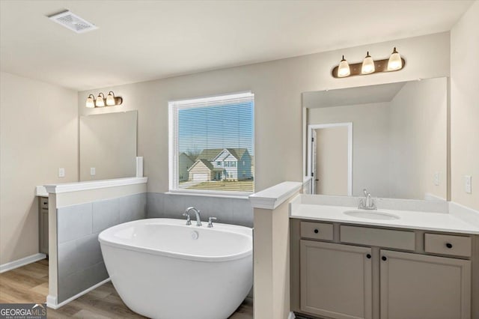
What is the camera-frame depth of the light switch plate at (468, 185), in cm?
183.4
